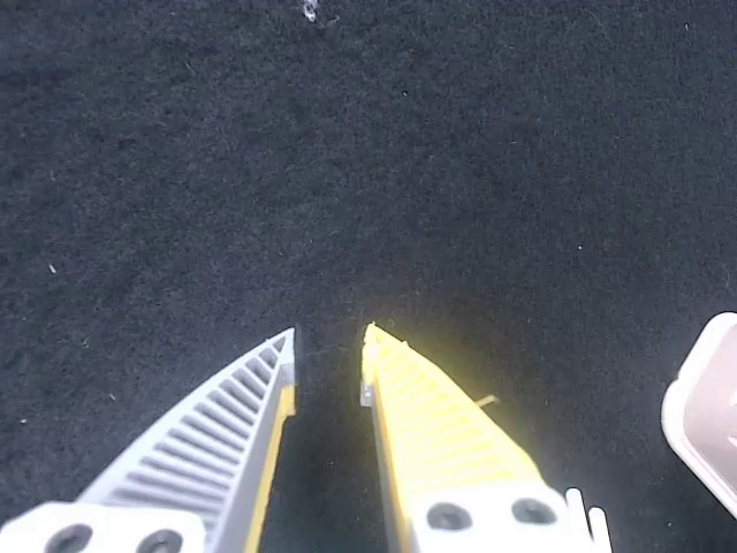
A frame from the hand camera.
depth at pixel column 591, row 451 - 205 mm
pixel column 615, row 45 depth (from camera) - 242 mm
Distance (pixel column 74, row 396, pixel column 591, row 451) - 184 mm
